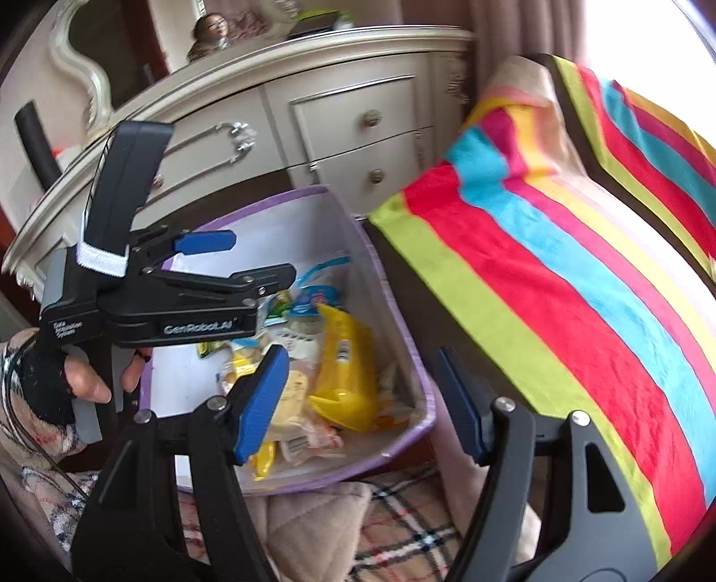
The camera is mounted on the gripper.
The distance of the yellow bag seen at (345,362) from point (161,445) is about 6.7 in.
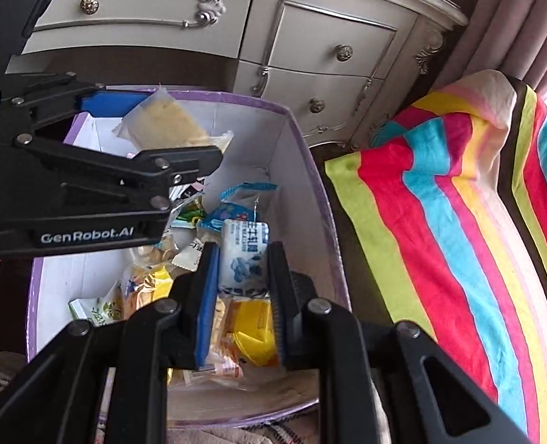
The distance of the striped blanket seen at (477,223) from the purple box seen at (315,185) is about 10.3 in.
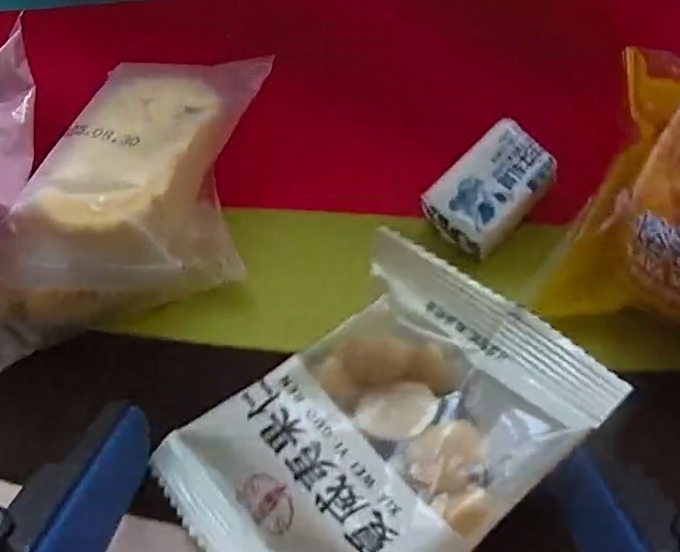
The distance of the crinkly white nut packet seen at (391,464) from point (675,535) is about 2.0 in.
